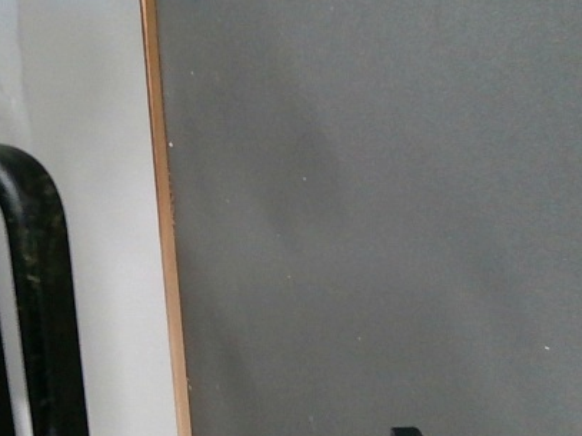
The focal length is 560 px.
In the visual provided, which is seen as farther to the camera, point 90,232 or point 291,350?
point 291,350

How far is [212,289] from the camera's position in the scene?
0.284 meters

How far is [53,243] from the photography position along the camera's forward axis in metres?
0.114

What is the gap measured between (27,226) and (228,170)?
0.552 feet

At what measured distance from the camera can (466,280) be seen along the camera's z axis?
0.833 feet

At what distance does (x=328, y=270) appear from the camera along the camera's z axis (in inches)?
10.58

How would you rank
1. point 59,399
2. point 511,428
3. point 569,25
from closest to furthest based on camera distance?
1. point 59,399
2. point 569,25
3. point 511,428

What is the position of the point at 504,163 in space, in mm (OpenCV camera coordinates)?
(92, -23, 245)

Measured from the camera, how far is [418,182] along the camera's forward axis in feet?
0.835

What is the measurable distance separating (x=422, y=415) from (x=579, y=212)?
0.117 metres

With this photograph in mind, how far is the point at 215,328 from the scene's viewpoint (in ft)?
0.941

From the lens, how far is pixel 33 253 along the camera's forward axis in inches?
4.32

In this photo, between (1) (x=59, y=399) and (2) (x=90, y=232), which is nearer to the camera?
(1) (x=59, y=399)

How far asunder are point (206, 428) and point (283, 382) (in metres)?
0.054

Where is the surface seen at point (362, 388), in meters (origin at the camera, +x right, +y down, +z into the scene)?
(0.035, 0.085, 0.272)

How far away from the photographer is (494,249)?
25.0 centimetres

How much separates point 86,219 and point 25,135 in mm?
44

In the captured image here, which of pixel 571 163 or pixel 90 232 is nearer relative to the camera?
pixel 90 232

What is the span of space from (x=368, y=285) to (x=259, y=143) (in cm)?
8.5

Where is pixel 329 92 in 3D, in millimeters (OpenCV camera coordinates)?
(17, -57, 259)

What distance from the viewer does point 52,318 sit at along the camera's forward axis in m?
0.113

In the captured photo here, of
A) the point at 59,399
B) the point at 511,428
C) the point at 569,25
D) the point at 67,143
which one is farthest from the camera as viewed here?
the point at 511,428

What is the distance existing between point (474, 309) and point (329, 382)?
0.079 metres
